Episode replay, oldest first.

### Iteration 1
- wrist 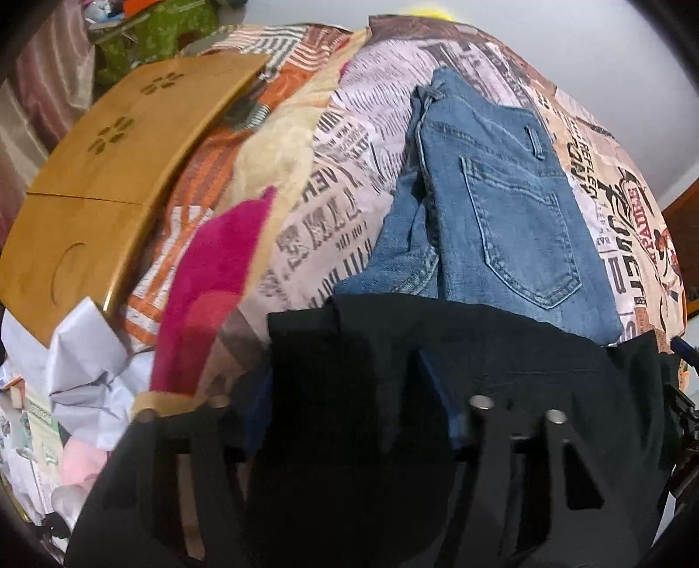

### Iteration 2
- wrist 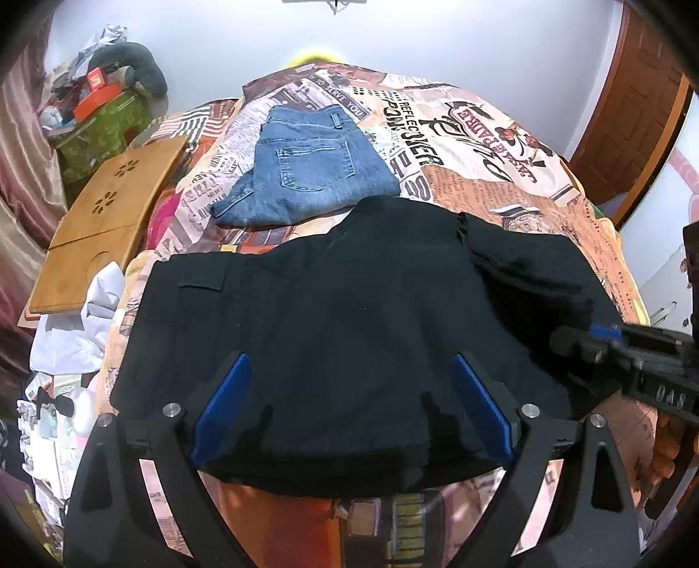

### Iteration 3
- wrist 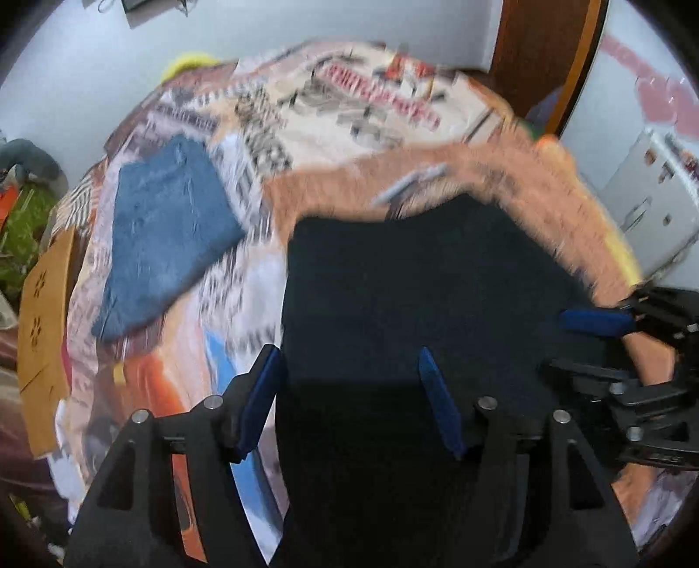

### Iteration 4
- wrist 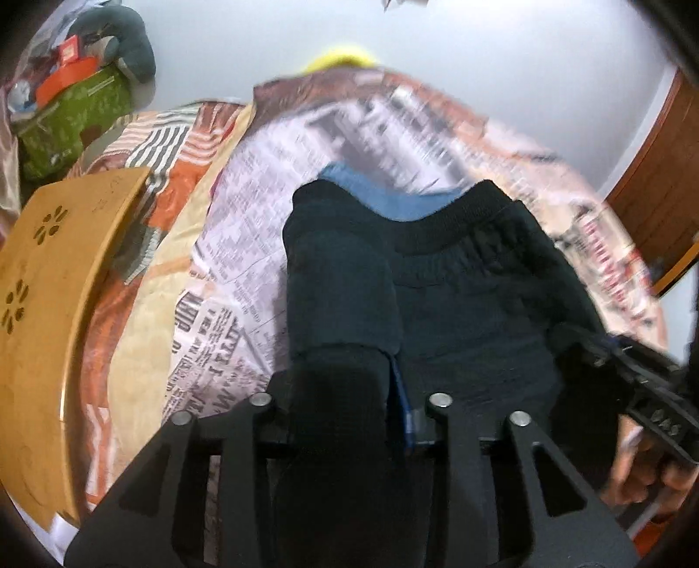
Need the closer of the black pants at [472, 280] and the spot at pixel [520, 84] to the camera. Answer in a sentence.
That's the black pants at [472, 280].
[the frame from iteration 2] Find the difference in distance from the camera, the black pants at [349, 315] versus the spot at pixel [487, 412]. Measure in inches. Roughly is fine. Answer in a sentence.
It's 5 inches deeper.
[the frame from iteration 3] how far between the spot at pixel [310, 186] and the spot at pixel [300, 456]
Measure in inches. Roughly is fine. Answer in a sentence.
My estimate is 9 inches.
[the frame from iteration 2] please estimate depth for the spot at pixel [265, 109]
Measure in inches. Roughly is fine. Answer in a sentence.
I'd say 19 inches.
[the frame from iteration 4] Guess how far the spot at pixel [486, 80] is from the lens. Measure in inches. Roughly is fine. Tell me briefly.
Roughly 34 inches from the viewpoint.
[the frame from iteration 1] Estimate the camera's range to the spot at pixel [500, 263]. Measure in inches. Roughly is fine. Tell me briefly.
Somewhere near 7 inches.
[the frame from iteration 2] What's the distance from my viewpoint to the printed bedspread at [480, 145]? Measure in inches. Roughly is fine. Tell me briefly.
Roughly 17 inches.
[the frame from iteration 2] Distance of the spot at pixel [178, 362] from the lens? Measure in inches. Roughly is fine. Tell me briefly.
Close to 7 inches.
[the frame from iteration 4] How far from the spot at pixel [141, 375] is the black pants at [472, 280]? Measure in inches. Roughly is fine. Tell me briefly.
Estimated: 9 inches.
